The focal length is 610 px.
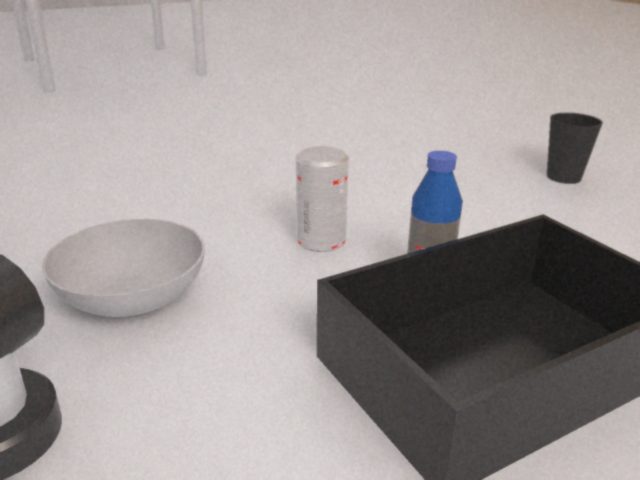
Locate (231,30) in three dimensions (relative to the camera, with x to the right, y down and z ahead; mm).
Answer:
(-323, -766, 2238)

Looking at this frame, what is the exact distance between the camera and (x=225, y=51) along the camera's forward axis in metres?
1.90

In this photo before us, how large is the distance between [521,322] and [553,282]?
2.92 inches

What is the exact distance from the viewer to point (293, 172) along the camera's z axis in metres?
1.02

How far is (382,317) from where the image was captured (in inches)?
24.24

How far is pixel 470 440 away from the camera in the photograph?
438 mm

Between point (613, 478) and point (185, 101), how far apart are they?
1179 millimetres

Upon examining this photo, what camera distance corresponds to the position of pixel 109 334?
62.8 centimetres

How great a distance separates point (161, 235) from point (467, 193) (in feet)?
1.57

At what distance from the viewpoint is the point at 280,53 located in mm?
1885

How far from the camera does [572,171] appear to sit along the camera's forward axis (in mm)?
981

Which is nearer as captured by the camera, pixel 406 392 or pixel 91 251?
pixel 406 392

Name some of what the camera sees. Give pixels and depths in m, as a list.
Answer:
- bowl (124,266): 0.730 m
- cup (570,145): 0.958 m

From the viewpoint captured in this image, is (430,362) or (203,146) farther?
(203,146)

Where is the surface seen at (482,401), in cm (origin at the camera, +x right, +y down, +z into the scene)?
(11.3, 11.2, 42.4)

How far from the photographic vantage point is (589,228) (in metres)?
0.85

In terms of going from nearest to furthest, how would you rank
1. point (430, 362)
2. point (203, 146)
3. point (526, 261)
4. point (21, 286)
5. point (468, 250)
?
point (21, 286) → point (430, 362) → point (468, 250) → point (526, 261) → point (203, 146)

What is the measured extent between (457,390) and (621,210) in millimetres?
510
